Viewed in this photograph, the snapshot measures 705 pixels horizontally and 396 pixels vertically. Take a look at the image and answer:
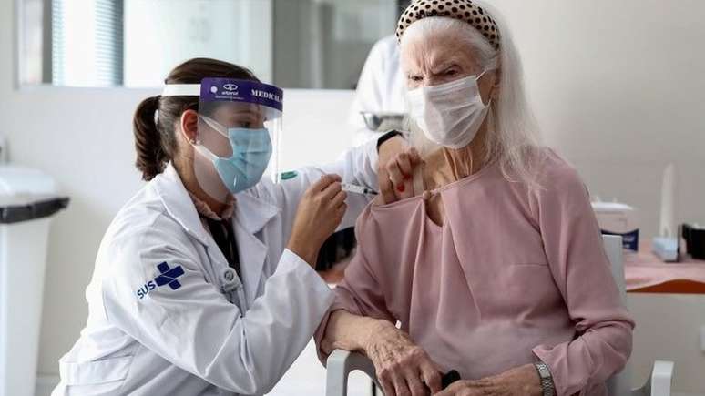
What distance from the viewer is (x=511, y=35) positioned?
5.75 ft

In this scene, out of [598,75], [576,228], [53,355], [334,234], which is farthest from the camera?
[53,355]

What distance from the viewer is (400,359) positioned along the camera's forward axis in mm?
1610

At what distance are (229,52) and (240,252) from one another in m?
1.69

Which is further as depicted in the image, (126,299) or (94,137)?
(94,137)

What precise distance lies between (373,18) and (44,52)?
1372 mm

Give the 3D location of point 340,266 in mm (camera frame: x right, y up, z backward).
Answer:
(-34, -187, -2326)

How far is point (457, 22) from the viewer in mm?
1684

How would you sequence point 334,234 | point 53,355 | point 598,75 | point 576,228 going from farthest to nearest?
point 53,355 > point 598,75 > point 334,234 > point 576,228

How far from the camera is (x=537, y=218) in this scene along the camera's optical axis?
1.69 metres

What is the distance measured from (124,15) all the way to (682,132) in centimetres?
220

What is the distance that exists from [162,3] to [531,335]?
2.31 metres

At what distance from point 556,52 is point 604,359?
164cm

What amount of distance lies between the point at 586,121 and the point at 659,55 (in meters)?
0.33

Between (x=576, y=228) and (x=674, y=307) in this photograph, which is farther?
(x=674, y=307)

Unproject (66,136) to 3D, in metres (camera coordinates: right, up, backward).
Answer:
(-1.16, 0.25, -3.43)

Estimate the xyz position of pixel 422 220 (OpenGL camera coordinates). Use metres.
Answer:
(0.15, -0.05, -1.82)

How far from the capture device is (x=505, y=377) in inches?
62.7

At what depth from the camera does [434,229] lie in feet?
5.94

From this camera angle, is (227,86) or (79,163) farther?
(79,163)

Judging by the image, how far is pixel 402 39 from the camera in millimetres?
1746

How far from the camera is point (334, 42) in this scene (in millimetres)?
3336

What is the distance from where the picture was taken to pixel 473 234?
1.75m
